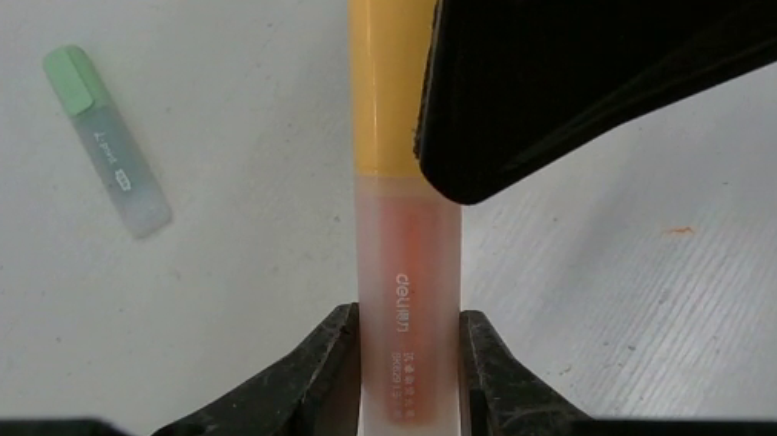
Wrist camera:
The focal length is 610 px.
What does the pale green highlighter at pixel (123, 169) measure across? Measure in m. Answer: 0.023 m
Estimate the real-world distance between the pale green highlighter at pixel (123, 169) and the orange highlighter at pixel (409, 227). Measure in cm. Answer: 24.2 cm
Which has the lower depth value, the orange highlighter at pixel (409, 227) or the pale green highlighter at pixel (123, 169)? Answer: the orange highlighter
